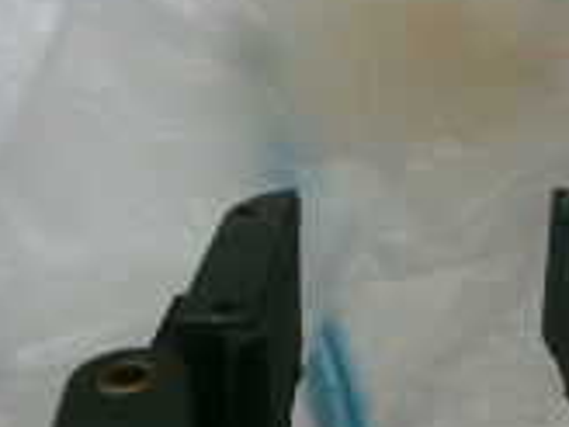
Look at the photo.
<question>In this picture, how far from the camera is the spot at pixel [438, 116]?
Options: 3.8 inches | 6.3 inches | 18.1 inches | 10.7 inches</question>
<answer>10.7 inches</answer>
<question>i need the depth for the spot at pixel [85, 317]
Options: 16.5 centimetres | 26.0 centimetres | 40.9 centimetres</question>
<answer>26.0 centimetres</answer>
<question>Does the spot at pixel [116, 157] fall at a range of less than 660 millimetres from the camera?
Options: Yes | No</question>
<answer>Yes</answer>
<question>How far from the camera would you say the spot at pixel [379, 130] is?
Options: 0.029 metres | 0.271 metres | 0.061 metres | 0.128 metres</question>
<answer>0.271 metres</answer>
